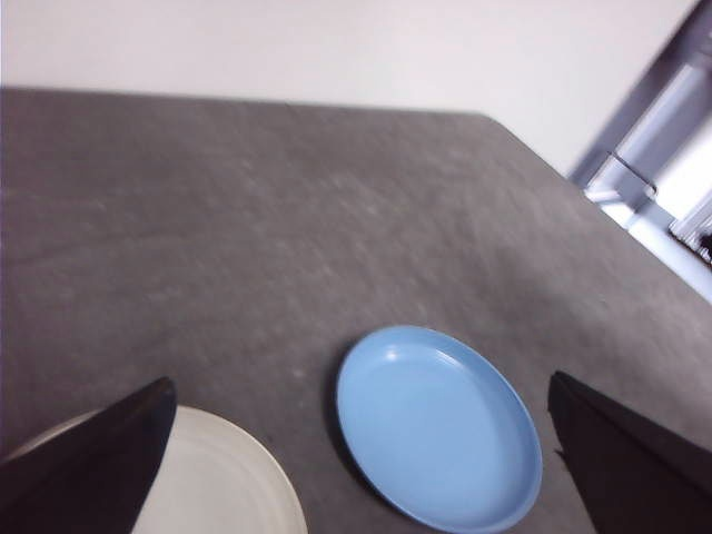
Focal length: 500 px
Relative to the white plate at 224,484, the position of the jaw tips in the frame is higher.
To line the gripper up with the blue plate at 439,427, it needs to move 68 mm right.
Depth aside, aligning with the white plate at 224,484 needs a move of 102 mm left and 204 mm down.
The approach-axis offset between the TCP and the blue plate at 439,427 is 281 mm.
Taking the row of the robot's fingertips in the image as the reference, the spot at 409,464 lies below it.
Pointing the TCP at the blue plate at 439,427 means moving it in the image down.
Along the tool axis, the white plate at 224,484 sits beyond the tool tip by 183 mm.
